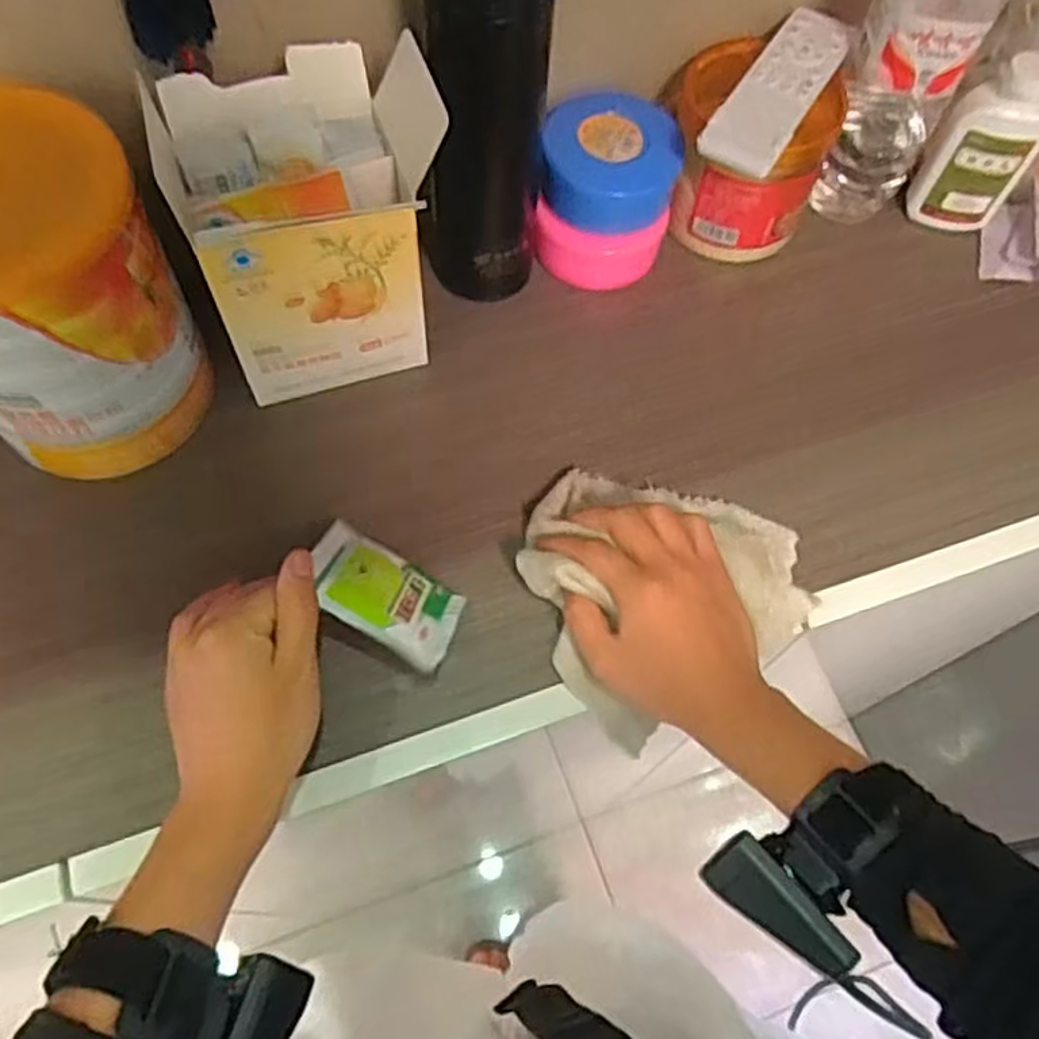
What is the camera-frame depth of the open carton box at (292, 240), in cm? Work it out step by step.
Edge pixels: (287, 48), (364, 381)
Actual span parallel to the image plane: about 18.7 cm
Span in the image = sqrt((364 - 287)^2 + (381 - 48)^2) = 342 px
Focal length: about 860 px
Depth = focal length * actual span / span in the image = 860 * 18.7 / 342 = 47.0 cm
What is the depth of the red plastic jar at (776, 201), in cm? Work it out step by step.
Edge pixels: (752, 35), (752, 262)
Actual span parallel to the image plane: about 14.9 cm
Span in the image = 262 - 35 = 227 px
Depth = focal length * actual span / span in the image = 860 * 14.9 / 227 = 56.4 cm
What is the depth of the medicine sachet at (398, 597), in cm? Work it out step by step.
Edge pixels: (312, 549), (453, 639)
Actual span parallel to the image plane: about 8.5 cm
Span in the image = sqrt((453 - 312)^2 + (639 - 549)^2) = 167 px
Depth = focal length * actual span / span in the image = 860 * 8.5 / 167 = 43.8 cm
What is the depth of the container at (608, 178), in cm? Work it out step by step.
Edge pixels: (605, 90), (605, 292)
Actual span parallel to the image plane: about 12.9 cm
Span in the image = 292 - 90 = 202 px
Depth = focal length * actual span / span in the image = 860 * 12.9 / 202 = 54.9 cm
